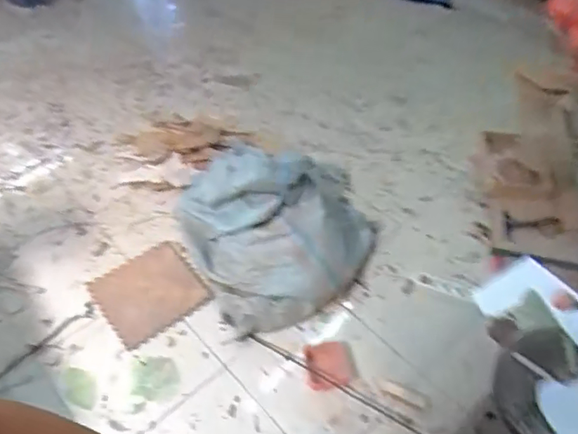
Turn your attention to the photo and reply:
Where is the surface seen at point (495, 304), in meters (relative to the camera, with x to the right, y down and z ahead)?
(0.454, 0.193, 1.098)

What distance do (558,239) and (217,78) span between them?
1465 millimetres

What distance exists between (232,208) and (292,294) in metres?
0.322

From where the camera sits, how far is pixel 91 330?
1.466 m

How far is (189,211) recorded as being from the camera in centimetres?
159.8

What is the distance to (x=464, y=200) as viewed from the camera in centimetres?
183.1

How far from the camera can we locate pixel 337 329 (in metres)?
1.559

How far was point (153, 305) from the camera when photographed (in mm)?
1543

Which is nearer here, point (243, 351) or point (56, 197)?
point (243, 351)

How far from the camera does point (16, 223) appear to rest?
1693 millimetres

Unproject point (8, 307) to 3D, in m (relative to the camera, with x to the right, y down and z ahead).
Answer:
(-0.873, 0.280, 1.512)

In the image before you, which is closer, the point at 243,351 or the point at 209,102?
the point at 243,351

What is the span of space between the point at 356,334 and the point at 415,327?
19.4 cm

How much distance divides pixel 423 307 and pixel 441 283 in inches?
3.78

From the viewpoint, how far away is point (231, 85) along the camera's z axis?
214.2cm

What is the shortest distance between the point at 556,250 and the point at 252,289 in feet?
3.265

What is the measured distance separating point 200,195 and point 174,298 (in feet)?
1.107

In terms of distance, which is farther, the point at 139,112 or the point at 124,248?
the point at 139,112

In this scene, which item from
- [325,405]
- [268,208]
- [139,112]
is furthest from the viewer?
[139,112]

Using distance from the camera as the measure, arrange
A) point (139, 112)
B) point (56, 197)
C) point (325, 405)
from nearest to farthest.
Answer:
1. point (325, 405)
2. point (56, 197)
3. point (139, 112)

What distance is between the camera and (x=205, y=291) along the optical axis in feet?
5.116

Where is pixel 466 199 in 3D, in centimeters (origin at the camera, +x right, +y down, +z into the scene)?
(64.2, -6.3, 182.0)

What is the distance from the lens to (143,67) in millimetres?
2108
